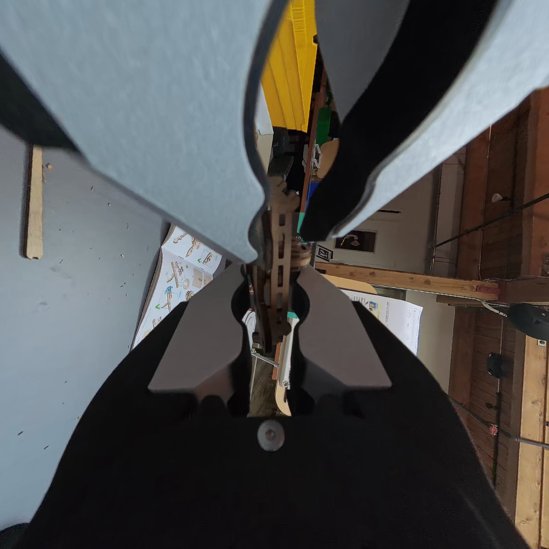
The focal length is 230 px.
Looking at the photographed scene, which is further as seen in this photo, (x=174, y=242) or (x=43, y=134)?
(x=174, y=242)

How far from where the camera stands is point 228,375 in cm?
6.9

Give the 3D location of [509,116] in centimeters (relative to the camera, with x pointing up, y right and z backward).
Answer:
(240.2, 358.0, -350.2)

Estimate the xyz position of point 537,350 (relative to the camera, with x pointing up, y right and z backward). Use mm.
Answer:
(-801, 2771, -2422)

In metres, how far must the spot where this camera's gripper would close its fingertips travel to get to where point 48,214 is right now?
0.155

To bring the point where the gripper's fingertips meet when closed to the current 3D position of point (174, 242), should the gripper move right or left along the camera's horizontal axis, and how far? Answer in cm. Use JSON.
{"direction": "left", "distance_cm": 12.1}

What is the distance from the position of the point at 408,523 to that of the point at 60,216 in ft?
0.756

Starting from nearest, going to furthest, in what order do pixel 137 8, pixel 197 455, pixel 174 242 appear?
pixel 137 8 < pixel 197 455 < pixel 174 242

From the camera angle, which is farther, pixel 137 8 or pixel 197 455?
pixel 197 455

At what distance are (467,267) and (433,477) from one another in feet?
16.134

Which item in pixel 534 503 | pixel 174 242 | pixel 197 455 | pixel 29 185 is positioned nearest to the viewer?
pixel 197 455

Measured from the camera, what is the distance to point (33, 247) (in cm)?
14.9

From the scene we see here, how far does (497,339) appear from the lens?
10.293 feet

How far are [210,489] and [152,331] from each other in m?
0.053

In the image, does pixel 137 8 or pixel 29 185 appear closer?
pixel 137 8

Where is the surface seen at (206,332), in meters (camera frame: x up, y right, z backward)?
(-0.020, -0.024, -0.080)

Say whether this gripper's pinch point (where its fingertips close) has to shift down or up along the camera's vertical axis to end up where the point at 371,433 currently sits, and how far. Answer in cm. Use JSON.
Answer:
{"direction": "down", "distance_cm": 4.8}

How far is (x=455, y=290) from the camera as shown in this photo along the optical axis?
261.9cm

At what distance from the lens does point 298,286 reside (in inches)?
4.06

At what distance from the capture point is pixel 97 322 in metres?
0.203

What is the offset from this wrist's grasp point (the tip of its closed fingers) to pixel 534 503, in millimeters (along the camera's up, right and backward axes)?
(-2266, 2565, -2117)

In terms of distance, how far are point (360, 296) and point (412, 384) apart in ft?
1.820

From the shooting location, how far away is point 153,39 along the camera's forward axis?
0.021m

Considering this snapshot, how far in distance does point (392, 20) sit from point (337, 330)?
0.076 m

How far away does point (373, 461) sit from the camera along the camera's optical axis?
4.6cm

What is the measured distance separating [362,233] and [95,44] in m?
5.168

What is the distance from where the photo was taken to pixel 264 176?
0.136ft
